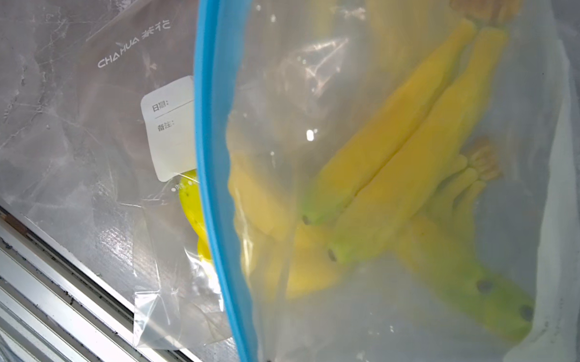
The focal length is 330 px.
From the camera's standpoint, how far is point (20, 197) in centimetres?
31.8

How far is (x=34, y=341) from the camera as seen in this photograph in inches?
11.87

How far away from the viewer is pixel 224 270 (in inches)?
3.18

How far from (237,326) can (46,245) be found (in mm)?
338

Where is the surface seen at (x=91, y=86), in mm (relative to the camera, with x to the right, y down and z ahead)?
(-209, -92, 330)

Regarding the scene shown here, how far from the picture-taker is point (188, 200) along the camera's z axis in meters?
0.23

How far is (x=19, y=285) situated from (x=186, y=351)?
0.19 meters

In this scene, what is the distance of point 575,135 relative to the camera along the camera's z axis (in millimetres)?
335

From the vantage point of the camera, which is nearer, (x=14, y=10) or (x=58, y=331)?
(x=58, y=331)

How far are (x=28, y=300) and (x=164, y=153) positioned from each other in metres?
0.24

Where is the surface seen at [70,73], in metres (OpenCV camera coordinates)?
(-0.233, -0.105, 0.331)

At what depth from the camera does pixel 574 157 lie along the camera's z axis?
332mm

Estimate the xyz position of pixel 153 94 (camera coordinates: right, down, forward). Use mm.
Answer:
(-107, -63, 249)

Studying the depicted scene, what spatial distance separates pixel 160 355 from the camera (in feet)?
1.01

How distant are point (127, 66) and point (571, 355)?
0.50m

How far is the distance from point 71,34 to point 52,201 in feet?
0.55

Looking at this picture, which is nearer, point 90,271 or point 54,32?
point 90,271

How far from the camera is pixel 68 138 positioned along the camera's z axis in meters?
0.33

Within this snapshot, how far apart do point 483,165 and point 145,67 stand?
0.34 meters

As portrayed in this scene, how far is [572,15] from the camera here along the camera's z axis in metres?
0.35
